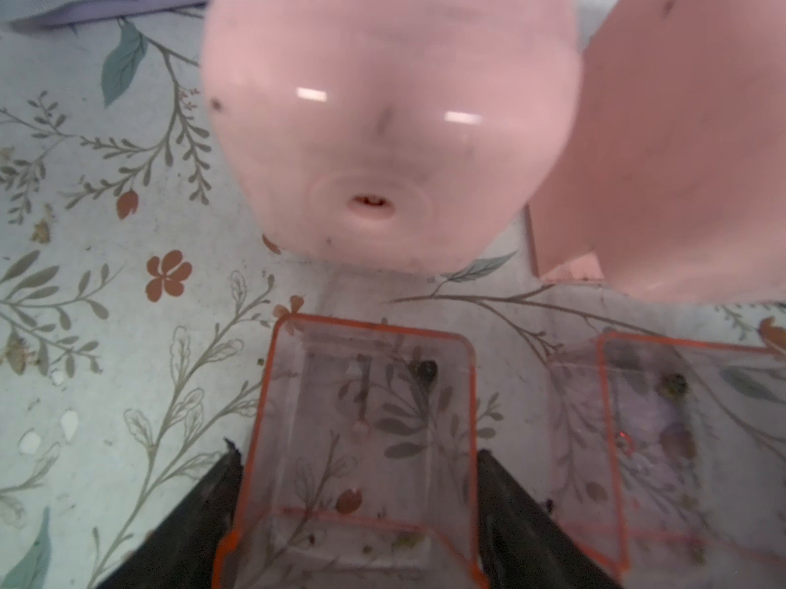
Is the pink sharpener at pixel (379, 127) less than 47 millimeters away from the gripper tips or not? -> No.
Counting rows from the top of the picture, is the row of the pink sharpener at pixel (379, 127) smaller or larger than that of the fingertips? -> Smaller.
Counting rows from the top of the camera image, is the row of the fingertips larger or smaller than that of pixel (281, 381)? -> Larger.
